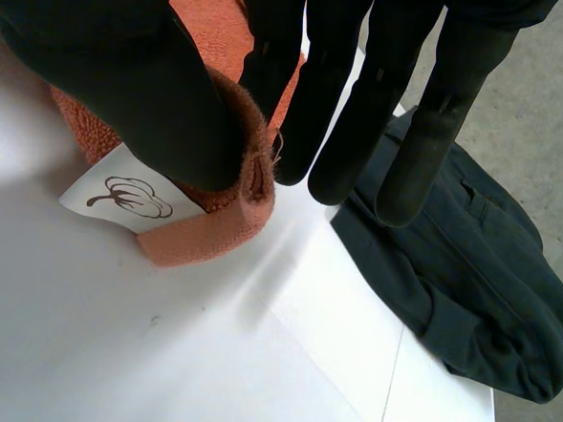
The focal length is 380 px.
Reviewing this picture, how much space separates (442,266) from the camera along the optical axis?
0.887 ft

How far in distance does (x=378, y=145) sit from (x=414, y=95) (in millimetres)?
411

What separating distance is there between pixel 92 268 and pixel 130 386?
0.149 feet

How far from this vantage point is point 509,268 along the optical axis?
27.5 centimetres

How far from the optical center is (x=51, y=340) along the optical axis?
12.1 cm

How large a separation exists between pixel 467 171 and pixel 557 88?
28.1 centimetres

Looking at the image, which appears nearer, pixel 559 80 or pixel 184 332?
pixel 184 332

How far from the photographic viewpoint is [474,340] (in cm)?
27.4

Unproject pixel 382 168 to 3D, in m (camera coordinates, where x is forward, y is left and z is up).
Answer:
(0.265, -0.071, 0.030)

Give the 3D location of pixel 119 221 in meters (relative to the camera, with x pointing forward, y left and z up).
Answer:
(0.147, 0.063, -0.004)

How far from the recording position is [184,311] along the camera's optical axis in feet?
0.526

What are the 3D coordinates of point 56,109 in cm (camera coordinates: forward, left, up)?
(16.4, 9.8, 4.5)

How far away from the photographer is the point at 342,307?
0.786 ft

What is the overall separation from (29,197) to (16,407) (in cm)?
7.1

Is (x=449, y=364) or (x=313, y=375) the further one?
(x=449, y=364)

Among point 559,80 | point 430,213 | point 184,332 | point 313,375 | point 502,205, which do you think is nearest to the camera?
point 184,332

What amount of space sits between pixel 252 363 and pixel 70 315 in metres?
0.081

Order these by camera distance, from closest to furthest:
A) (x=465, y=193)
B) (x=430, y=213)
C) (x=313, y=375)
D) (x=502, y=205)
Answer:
1. (x=313, y=375)
2. (x=430, y=213)
3. (x=465, y=193)
4. (x=502, y=205)

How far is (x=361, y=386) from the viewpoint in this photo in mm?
216

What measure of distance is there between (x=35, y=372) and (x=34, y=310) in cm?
2.0

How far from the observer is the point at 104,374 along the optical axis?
0.127 m

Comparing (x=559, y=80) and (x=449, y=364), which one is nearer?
(x=449, y=364)

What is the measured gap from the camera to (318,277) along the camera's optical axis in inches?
9.35
